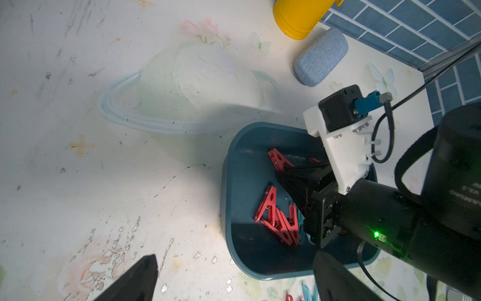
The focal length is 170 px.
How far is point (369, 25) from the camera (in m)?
0.441
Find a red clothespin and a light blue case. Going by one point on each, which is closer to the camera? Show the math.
Red clothespin: pixel (281, 162), depth: about 26.9 cm
Light blue case: pixel (321, 58), depth: about 31.4 cm
Depths: 26.9 < 31.4
Closer: red clothespin
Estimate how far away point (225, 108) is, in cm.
26.8
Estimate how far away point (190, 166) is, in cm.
23.4
